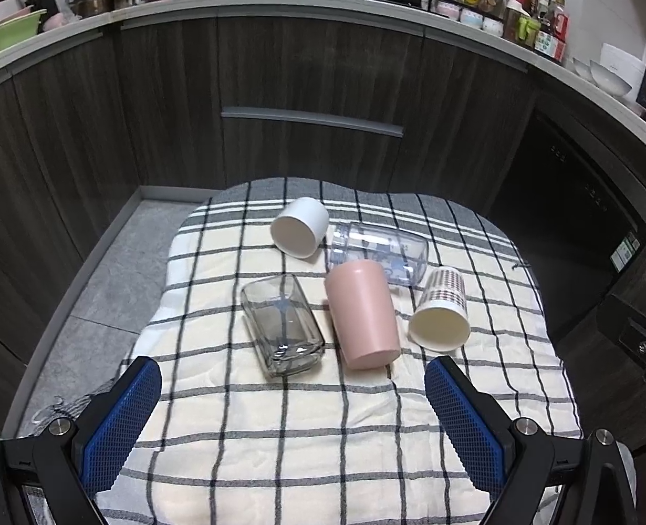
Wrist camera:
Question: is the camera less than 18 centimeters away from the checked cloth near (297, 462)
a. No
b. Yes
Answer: a.

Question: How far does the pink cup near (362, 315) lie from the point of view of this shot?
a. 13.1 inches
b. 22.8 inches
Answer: a.

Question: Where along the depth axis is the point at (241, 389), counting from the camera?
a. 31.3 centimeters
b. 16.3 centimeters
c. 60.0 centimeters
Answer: a.

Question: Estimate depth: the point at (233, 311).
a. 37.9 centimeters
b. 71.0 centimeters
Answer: a.

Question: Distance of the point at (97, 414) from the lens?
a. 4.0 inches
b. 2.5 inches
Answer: b.

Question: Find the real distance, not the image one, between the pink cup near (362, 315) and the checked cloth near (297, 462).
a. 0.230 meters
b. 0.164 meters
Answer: b.

